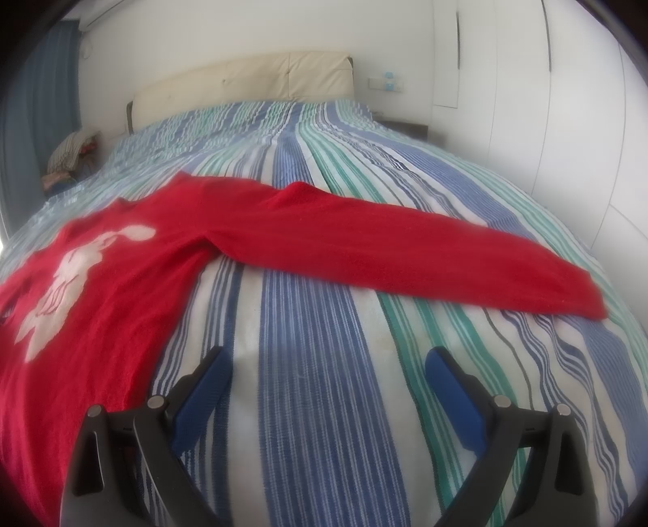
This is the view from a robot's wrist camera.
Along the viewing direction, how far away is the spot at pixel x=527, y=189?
approx. 77.4 cm

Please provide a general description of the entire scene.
A red long-sleeved garment with a pale design on its front lies spread across a bed with a blue, green and white striped cover. Two dark gripper fingers with blue pads extend into the lower part of the view. A cream headboard, a blue curtain and white cabinet-like panels are visible in the background.

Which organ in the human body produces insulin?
The pancreas

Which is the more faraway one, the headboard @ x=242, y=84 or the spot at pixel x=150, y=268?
the headboard @ x=242, y=84

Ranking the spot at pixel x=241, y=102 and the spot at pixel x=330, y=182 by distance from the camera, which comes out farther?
the spot at pixel x=241, y=102

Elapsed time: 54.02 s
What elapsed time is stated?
54.02 s

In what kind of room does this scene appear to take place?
The scene appears to take place in a bedroom.

